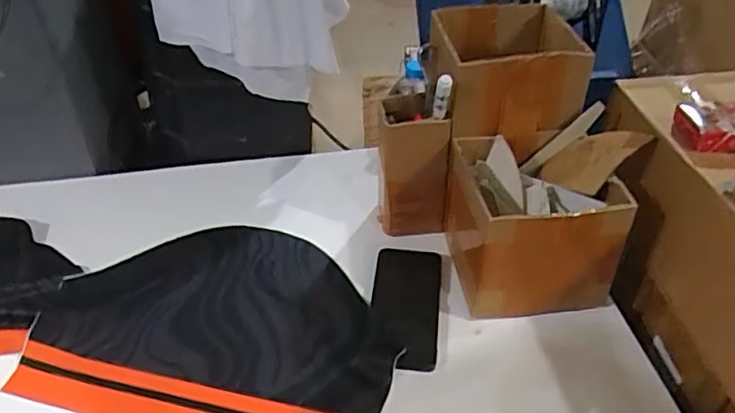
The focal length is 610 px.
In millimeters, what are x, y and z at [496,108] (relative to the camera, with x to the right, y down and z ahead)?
(144, -111, 697)

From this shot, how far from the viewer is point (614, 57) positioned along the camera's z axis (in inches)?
44.33

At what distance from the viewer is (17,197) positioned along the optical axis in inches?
33.99

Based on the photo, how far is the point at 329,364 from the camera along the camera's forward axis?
0.661m

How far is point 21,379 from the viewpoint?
65.2 cm

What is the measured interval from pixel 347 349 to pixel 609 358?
269mm

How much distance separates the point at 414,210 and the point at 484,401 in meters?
0.254

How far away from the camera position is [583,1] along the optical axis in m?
0.980

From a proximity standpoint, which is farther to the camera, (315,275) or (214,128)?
(214,128)

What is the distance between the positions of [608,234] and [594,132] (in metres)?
0.138

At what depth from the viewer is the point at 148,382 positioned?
25.45 inches

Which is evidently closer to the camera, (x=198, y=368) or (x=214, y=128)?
(x=198, y=368)

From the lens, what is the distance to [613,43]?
3.580ft

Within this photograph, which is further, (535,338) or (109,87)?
(109,87)

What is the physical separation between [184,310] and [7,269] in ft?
0.830

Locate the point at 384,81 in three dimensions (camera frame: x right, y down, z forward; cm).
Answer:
(4.0, -30.3, 147.1)

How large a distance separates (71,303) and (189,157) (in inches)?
12.25

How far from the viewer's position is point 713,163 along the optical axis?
62.6 cm

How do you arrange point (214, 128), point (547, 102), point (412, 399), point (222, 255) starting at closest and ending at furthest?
point (412, 399) → point (547, 102) → point (222, 255) → point (214, 128)

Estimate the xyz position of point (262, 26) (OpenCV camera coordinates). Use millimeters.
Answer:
(-145, -248, 830)

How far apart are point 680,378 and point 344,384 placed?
13.95 inches

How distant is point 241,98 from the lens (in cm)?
87.0

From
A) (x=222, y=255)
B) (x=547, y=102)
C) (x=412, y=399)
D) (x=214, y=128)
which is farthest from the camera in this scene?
(x=214, y=128)
